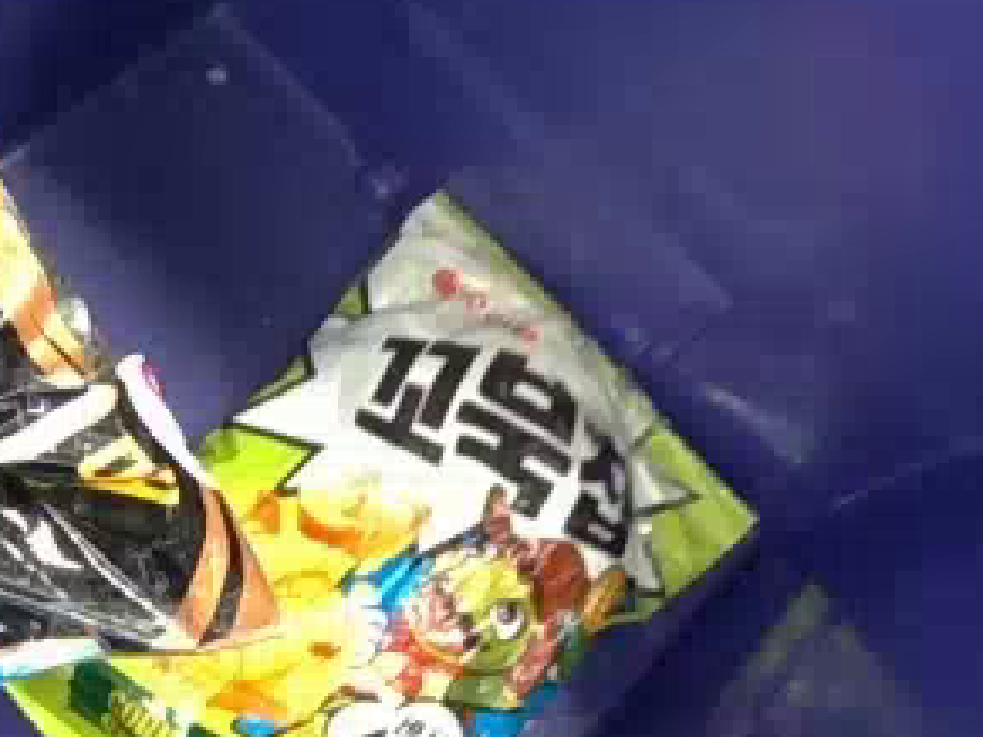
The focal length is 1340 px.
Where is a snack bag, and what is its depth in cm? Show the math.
Pixel: (454, 485)
Edge pixels: (208, 443), (525, 722)
Apparent size = sqrt((525 - 208)^2 + (722 - 443)^2) = 422 px
Real size: about 12.4 cm
Depth = focal length * real size / apparent size = 1340 * 12.4 / 422 = 39.4 cm
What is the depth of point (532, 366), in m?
0.407
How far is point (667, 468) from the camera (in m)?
0.419
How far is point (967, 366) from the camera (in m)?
0.333
